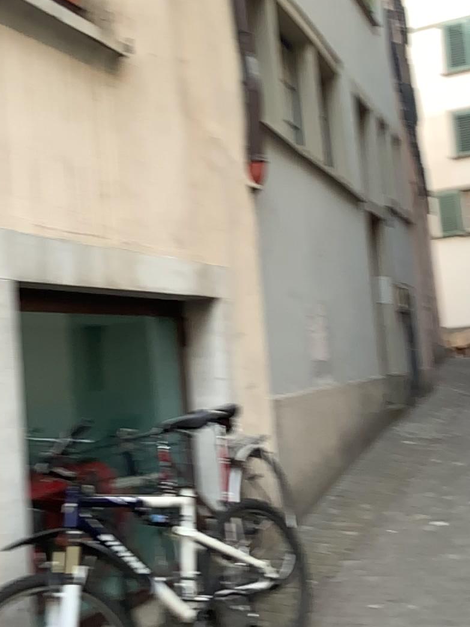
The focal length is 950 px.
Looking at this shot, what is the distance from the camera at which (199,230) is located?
16.1 ft

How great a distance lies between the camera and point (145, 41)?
4.56 m

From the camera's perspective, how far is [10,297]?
3600 millimetres

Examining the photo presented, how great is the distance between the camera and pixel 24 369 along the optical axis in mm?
4714

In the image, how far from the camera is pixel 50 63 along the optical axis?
3.83 meters

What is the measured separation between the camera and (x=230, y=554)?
374cm

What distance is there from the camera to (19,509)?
3.98 m
